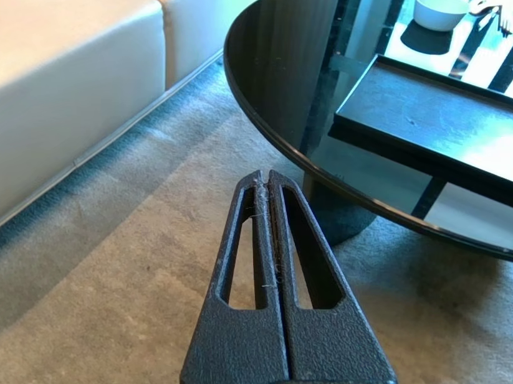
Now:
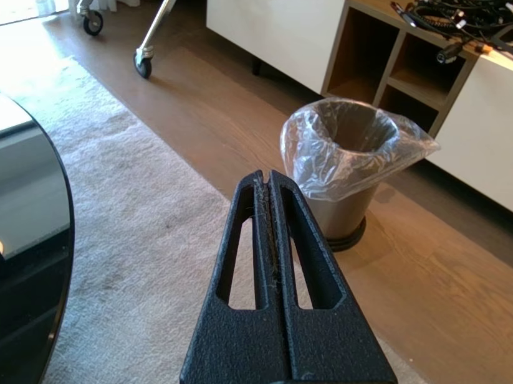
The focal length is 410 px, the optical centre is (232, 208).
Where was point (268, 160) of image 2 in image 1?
hidden
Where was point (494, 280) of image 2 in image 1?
out of view
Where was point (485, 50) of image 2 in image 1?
out of view
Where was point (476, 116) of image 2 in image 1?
out of view
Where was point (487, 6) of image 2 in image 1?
out of view
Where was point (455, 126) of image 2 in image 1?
out of view
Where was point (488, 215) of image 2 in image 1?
out of view
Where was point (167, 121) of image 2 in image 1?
hidden
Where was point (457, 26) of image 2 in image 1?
out of view
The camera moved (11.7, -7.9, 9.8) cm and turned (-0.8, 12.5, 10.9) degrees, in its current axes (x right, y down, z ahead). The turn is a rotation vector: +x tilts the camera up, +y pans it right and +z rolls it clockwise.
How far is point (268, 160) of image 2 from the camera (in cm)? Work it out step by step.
In image 1: hidden, so can't triangulate
Depth ≈ 125.6 cm
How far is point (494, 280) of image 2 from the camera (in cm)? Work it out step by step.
In image 1: out of view, so can't triangulate
Depth ≈ 99.2 cm
